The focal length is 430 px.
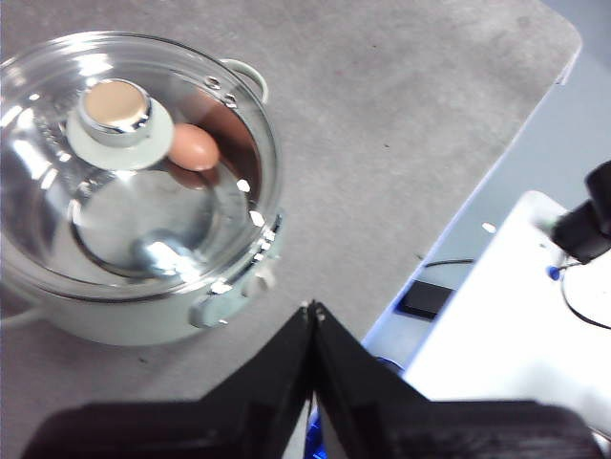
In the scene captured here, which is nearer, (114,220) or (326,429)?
(326,429)

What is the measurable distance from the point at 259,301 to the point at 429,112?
379mm

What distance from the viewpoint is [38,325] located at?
1.311ft

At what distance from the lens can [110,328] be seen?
33.4cm

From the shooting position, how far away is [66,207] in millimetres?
409

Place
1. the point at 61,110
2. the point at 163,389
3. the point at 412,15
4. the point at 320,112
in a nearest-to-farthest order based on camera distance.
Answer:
1. the point at 61,110
2. the point at 163,389
3. the point at 320,112
4. the point at 412,15

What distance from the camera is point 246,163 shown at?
1.375 feet

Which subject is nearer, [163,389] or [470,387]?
[163,389]

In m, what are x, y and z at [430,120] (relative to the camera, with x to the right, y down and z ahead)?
(0.169, -0.158, 0.626)

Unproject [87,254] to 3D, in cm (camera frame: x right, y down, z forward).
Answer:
(-21.7, 2.4, 41.9)

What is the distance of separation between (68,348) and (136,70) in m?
0.258

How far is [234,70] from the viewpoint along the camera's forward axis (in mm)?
428

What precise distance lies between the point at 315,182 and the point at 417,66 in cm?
28.4

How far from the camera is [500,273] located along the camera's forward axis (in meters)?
0.522

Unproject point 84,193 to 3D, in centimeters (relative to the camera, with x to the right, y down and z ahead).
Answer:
(-22.4, -3.6, 42.8)

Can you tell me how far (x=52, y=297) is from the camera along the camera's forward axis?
0.956 feet

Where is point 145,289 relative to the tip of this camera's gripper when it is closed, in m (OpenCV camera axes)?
(-0.117, 0.015, 0.172)

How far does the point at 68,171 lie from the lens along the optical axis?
1.312 ft

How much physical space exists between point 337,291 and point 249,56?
0.355 metres

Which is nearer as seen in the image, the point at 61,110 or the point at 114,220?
the point at 61,110

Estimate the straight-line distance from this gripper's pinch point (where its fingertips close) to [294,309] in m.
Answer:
0.331

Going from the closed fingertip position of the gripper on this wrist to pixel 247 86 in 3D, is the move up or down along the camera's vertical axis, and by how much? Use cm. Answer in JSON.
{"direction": "up", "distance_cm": 16.2}

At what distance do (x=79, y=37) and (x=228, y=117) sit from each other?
135 mm

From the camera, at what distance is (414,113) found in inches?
24.64

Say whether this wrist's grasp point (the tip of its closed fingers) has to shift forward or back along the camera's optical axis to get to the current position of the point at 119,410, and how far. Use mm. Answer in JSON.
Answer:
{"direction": "back", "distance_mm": 77}

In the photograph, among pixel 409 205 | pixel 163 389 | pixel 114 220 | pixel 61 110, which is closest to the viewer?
pixel 61 110

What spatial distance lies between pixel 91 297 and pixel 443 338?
0.348 m
